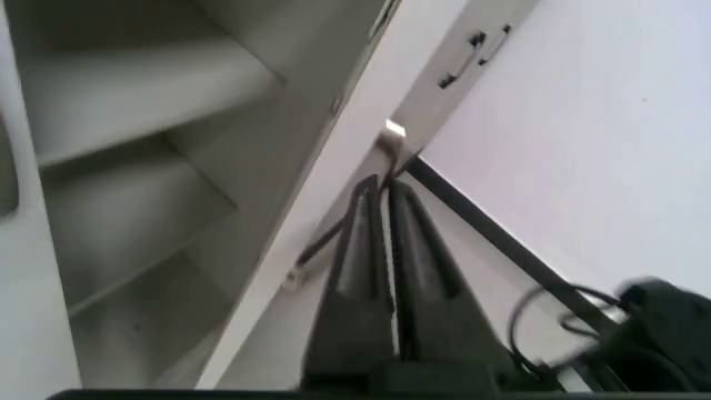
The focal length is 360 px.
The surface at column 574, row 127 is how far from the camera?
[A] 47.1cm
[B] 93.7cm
B
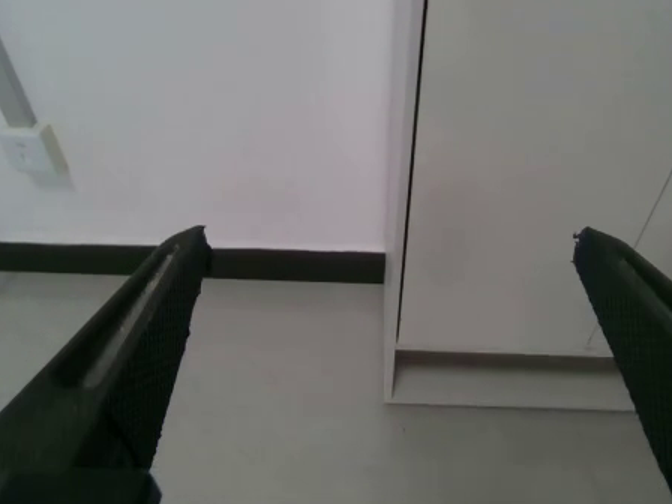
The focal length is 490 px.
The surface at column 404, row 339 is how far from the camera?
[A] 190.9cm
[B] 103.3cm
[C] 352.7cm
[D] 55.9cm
D
